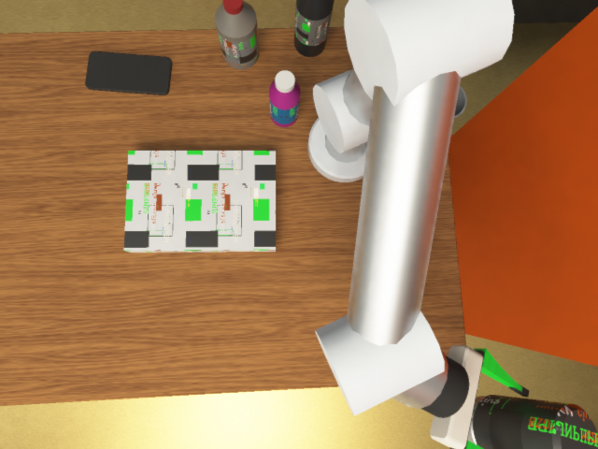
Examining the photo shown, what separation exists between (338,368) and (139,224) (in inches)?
17.49

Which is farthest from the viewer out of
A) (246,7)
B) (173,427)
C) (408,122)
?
(173,427)

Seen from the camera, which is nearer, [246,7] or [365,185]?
[365,185]

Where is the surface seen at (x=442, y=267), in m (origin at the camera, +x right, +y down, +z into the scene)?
(0.251, 0.076, 0.790)

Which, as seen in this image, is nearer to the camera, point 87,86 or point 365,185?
point 365,185

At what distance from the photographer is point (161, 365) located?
748 millimetres

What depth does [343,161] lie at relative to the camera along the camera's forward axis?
768 millimetres

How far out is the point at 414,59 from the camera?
1.168ft

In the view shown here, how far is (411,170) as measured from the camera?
0.401m

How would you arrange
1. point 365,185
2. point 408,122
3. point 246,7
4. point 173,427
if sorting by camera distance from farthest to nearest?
point 173,427 → point 246,7 → point 365,185 → point 408,122

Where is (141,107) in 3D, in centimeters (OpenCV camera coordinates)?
(-28.2, -21.0, 80.8)

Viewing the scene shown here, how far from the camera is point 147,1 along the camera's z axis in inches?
69.05

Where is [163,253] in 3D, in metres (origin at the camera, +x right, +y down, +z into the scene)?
(-0.233, 0.049, 0.773)

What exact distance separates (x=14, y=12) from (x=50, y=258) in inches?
57.33

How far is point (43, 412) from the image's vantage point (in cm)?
153.0

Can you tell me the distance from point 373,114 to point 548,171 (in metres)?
0.768

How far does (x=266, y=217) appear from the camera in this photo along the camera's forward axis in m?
0.754

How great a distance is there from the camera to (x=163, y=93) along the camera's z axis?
2.641 ft

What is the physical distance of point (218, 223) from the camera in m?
0.749

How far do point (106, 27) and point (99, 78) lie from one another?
3.672 feet

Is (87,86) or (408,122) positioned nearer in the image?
(408,122)

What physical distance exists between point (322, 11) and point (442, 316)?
53.8 cm

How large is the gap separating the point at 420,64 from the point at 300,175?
45.4 cm
